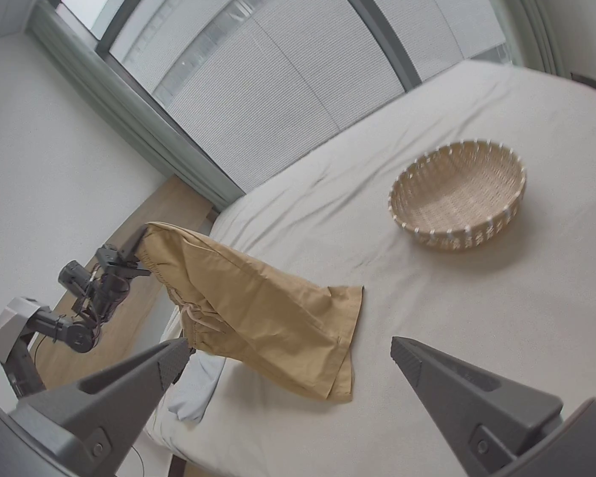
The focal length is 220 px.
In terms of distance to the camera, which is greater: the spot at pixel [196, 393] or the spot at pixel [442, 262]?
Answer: the spot at pixel [196, 393]
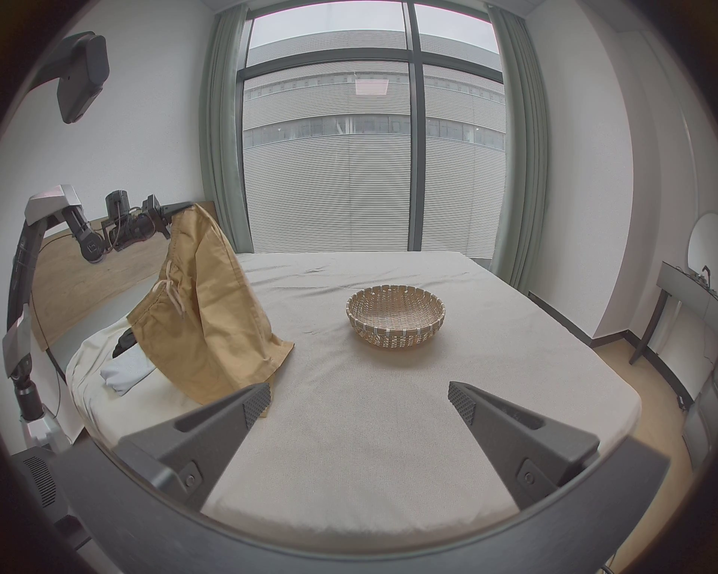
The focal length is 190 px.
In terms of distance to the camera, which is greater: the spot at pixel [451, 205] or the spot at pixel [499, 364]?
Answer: the spot at pixel [451, 205]
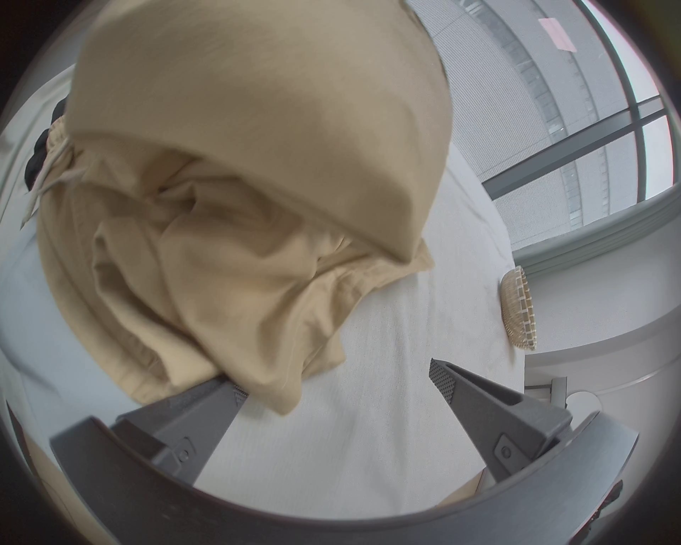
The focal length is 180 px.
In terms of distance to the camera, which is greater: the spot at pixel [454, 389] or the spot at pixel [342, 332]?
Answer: the spot at pixel [342, 332]
